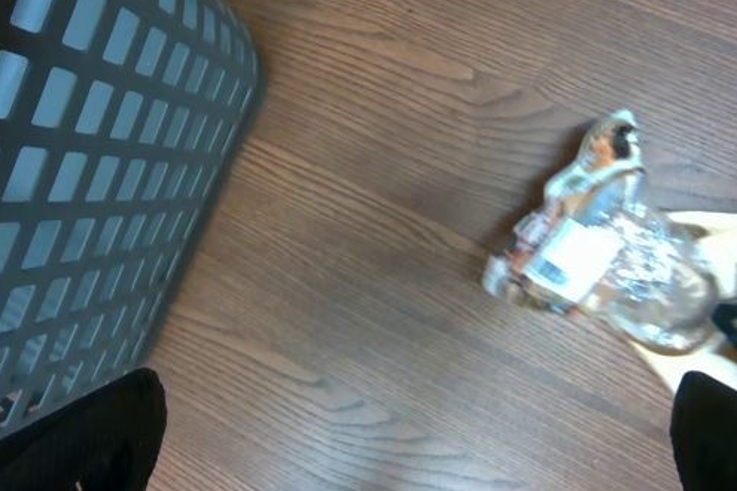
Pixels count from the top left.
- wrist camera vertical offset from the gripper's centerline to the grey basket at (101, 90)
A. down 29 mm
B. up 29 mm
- B
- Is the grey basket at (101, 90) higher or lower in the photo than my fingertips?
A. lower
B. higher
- B
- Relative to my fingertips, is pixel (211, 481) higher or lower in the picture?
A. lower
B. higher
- A
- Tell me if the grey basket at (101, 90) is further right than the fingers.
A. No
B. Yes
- A
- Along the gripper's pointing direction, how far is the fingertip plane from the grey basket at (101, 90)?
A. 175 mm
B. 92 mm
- A
